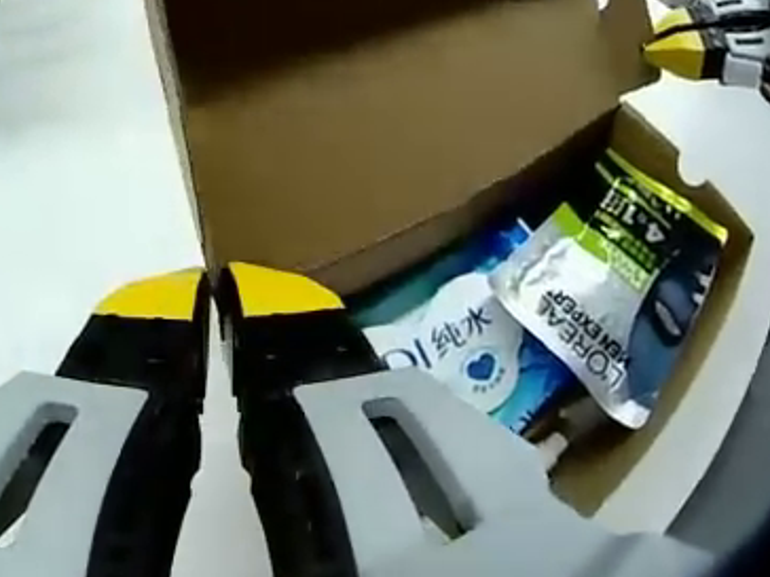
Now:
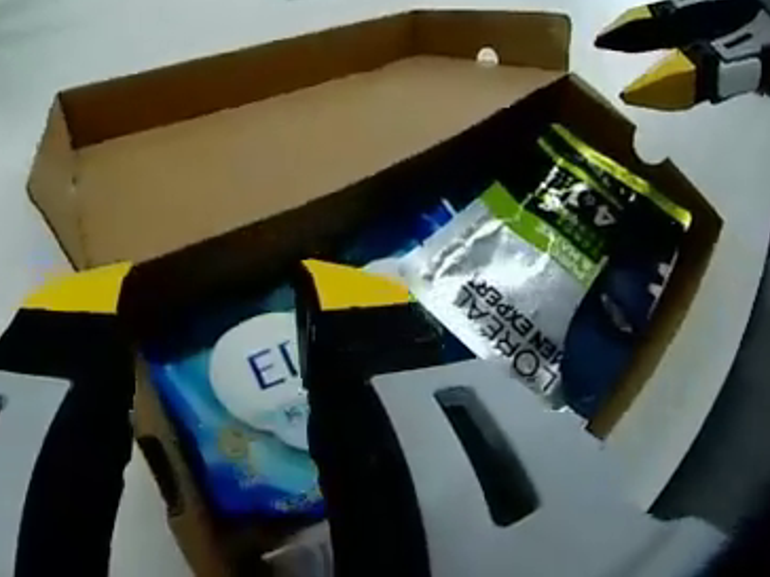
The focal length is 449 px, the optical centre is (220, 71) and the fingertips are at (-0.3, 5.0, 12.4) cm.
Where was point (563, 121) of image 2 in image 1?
[616, 147]
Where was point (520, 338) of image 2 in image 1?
[592, 341]
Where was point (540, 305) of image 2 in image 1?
[606, 311]
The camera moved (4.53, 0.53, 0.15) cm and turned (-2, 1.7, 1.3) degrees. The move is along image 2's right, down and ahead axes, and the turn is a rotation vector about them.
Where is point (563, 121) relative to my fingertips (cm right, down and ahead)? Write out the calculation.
In image 1: (616, 147)
Lens distortion: too large to triangulate
Depth by eye ≈ 22.5 cm
Right of the camera ≈ 22.2 cm
Down from the camera ≈ 3.2 cm
Offset = (right, down, depth) − fingertips = (22.2, 3.2, 22.5) − (-0.3, 5.0, 12.4) = (22.5, -1.8, 10.1) cm
Between the fingers? no
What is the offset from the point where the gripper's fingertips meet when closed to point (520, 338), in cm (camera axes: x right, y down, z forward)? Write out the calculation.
In image 1: (592, 341)
Lens distortion: too large to triangulate
Depth by eye ≈ 12.5 cm
Right of the camera ≈ 12.1 cm
Down from the camera ≈ 10.8 cm
Offset = (right, down, depth) − fingertips = (12.1, 10.8, 12.5) − (-0.3, 5.0, 12.4) = (12.4, 5.8, 0.1) cm
Between the fingers? no
